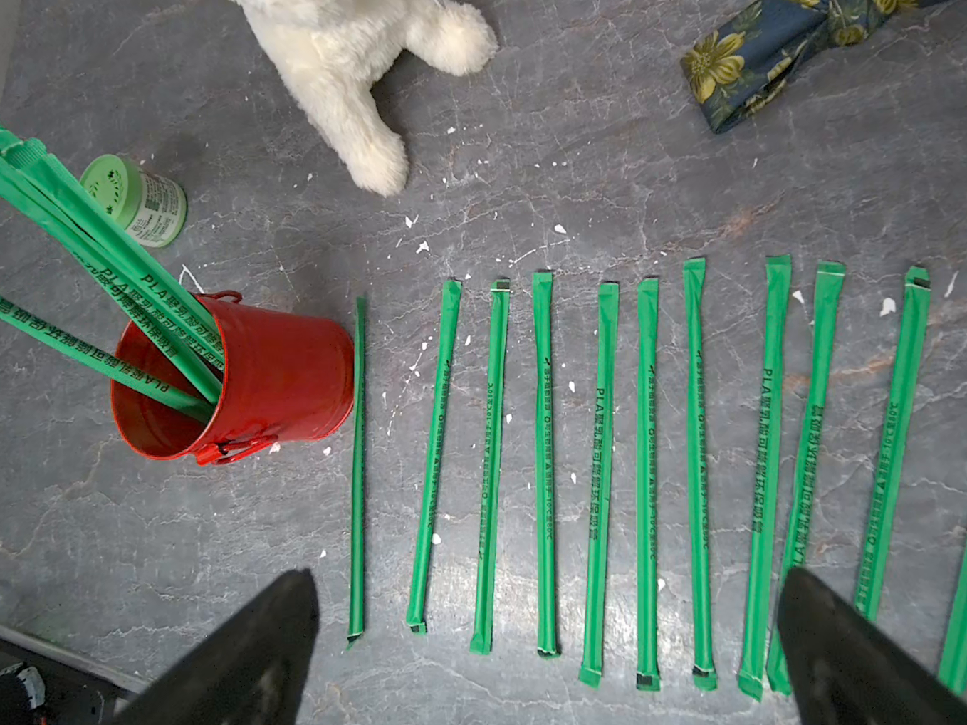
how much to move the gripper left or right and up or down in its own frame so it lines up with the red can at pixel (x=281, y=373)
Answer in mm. 180 millimeters to the left / 81 millimeters down
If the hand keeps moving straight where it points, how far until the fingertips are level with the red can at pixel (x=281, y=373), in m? 0.201 meters
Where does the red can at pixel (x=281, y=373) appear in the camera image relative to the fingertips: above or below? above
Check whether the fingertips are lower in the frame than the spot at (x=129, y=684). no
